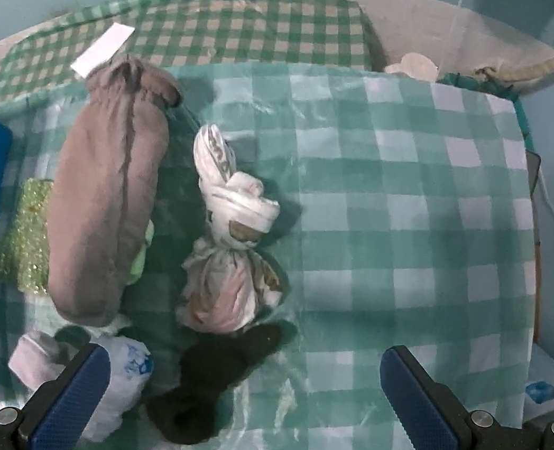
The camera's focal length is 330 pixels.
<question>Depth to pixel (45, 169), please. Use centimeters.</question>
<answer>It's 26.5 cm away.</answer>
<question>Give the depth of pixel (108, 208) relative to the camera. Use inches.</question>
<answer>7.6 in from the camera.</answer>
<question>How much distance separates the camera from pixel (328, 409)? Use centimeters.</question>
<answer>Roughly 21.5 cm.</answer>
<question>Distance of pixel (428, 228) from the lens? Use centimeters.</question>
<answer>It's 24.8 cm away.</answer>
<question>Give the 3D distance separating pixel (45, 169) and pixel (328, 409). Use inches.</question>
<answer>It's about 13.4 in.</answer>
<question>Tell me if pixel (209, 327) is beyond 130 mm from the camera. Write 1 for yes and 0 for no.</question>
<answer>1</answer>
